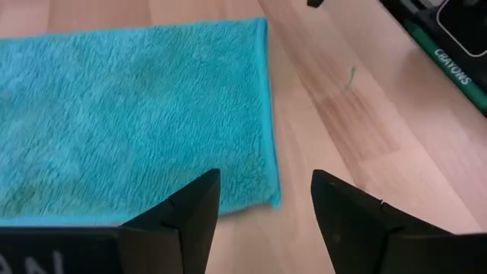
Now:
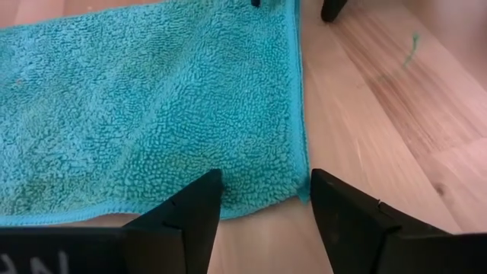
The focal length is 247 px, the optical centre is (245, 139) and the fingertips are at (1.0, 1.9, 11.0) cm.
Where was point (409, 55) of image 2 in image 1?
[347, 83]
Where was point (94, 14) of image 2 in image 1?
[83, 34]
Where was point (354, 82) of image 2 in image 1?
[305, 105]
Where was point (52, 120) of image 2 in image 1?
[41, 131]
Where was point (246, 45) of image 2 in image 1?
[223, 72]
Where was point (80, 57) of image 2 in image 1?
[67, 73]
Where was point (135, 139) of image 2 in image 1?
[120, 151]
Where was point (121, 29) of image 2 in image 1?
[107, 50]
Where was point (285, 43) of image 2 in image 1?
[256, 72]
